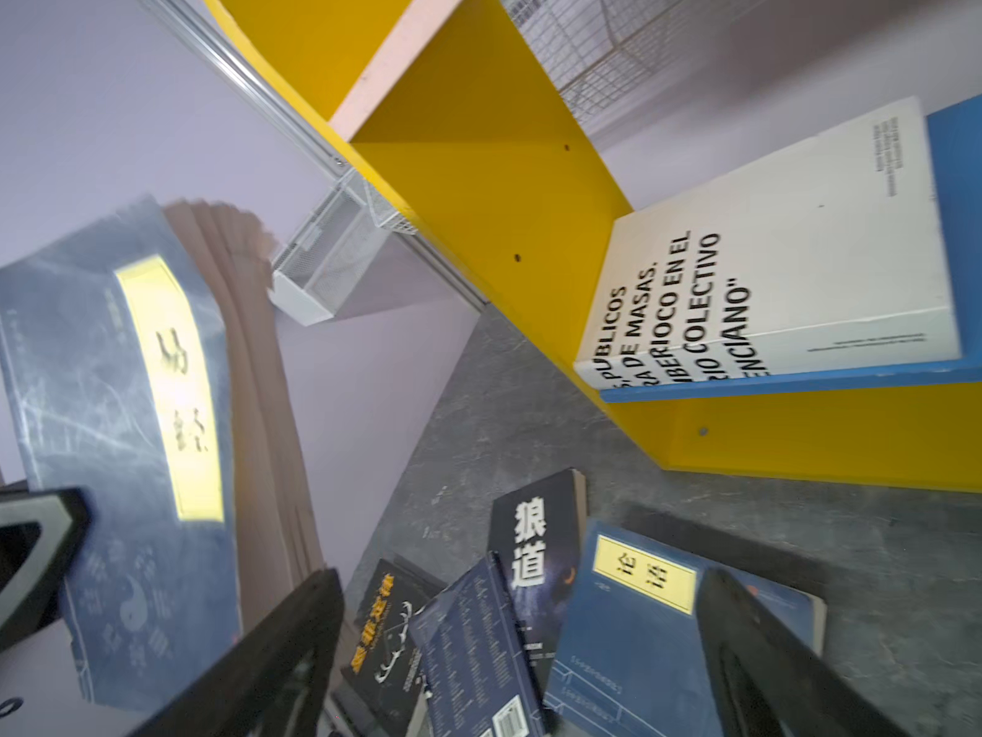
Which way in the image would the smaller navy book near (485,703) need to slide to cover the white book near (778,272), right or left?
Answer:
Right
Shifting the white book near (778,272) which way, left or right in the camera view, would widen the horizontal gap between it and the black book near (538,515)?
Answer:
Right
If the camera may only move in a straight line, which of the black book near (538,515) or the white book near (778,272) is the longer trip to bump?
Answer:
The black book
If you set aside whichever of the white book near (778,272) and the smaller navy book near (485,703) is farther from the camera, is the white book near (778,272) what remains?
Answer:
Yes
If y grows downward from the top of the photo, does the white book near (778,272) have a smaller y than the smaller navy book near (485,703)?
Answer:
Yes
